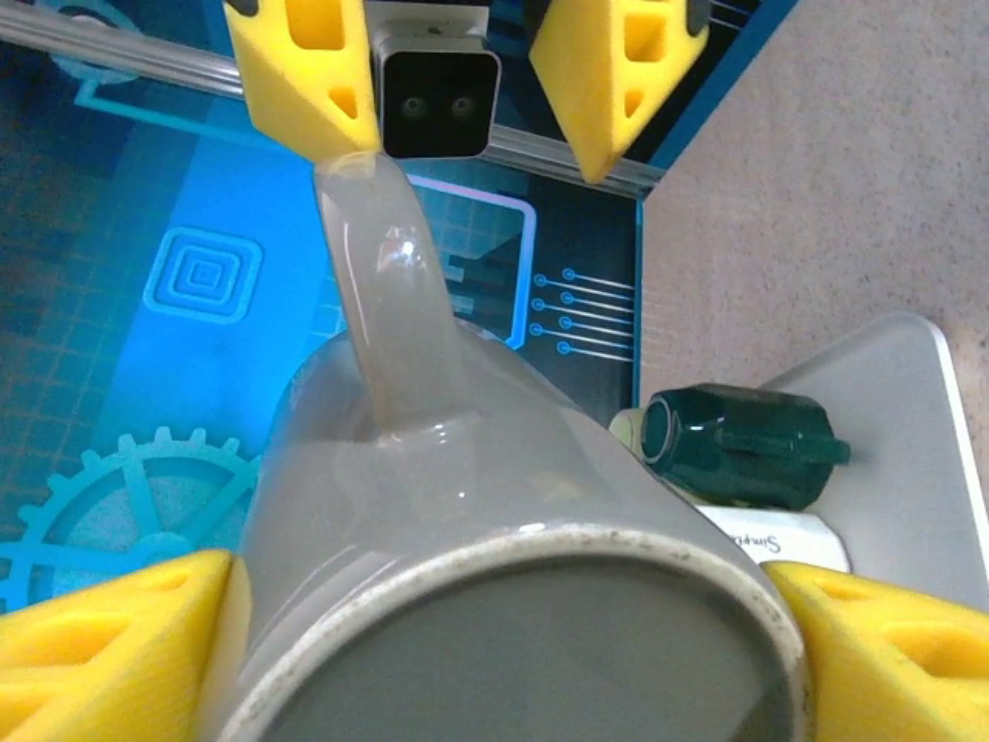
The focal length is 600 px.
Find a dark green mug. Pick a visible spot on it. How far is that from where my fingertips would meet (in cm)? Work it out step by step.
Where the fingertips would meet: pixel (502, 591), depth ≈ 9.3 cm
Dark green mug: pixel (742, 449), depth ≈ 38.4 cm
Forward = object depth − fingertip depth = 38.4 − 9.3 = 29.1 cm
Right of the fingertips ≈ 15.8 cm
Down from the fingertips ≈ 1.6 cm
Total distance = √(forward² + right² + down²) = √(29.1² + 15.8² + 1.6²) = 33.2 cm
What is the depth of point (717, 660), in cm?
6.8
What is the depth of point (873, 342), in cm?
38.6
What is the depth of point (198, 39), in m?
0.748
